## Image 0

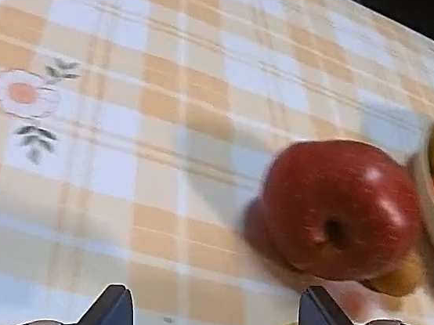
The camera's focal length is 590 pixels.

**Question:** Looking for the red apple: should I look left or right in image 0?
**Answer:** right

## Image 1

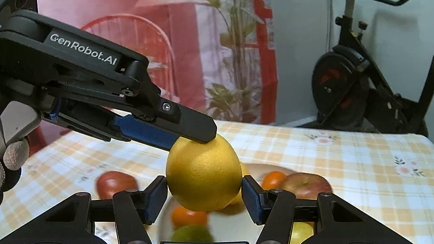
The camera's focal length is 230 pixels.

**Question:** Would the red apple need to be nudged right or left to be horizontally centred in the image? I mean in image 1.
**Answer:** left

